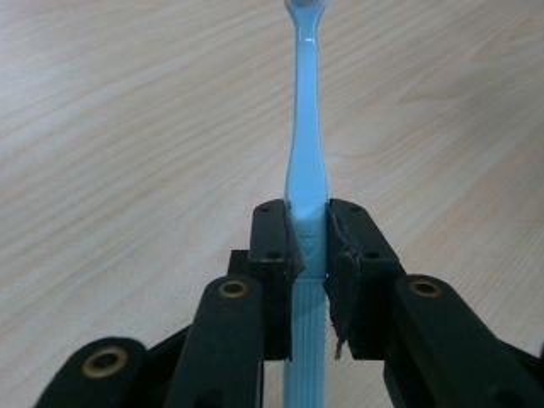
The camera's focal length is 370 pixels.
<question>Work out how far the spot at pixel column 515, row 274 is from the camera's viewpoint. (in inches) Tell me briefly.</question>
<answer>The distance between the lens and the spot at pixel column 515, row 274 is 7.6 in.</answer>
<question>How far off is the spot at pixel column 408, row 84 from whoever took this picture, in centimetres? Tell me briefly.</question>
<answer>The distance from the camera to the spot at pixel column 408, row 84 is 24.9 cm.</answer>
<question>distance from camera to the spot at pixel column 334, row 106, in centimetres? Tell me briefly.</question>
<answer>The range from the camera to the spot at pixel column 334, row 106 is 23.0 cm.</answer>
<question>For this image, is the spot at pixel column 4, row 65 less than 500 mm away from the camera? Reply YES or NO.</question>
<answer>YES.</answer>
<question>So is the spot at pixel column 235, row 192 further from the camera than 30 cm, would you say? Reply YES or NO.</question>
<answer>NO.</answer>
